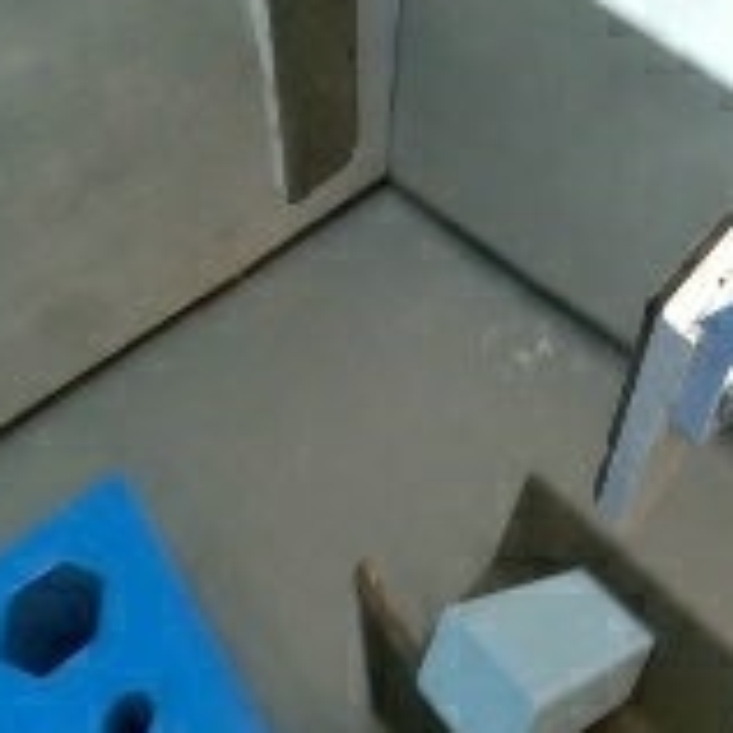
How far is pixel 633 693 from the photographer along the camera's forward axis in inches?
11.50

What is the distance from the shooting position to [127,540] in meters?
0.32

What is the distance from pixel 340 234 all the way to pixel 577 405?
206mm

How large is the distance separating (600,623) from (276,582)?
0.16 metres

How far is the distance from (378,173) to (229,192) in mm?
116

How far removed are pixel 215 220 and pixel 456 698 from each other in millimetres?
336

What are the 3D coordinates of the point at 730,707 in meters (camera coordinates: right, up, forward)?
(0.142, -0.100, 0.267)

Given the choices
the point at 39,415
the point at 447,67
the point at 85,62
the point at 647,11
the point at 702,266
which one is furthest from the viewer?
the point at 447,67

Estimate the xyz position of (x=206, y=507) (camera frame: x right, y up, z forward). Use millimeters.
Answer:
(-85, -57, 391)

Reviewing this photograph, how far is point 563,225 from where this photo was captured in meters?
0.46

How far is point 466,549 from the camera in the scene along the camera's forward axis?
35.9cm

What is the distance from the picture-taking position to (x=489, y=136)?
0.51 metres

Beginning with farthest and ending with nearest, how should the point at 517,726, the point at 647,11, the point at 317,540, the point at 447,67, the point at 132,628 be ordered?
the point at 447,67 → the point at 317,540 → the point at 132,628 → the point at 517,726 → the point at 647,11

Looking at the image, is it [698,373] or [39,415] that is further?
[39,415]

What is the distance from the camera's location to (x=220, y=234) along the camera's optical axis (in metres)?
0.50

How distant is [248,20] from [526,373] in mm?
271

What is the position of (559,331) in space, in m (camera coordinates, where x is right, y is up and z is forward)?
(0.121, 0.016, 0.451)

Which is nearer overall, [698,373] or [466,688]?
[698,373]

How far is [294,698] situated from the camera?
0.32 metres

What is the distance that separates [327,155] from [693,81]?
0.36m

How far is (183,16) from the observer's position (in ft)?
1.66

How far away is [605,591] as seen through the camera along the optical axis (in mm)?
304

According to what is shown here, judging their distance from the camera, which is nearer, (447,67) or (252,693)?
(252,693)
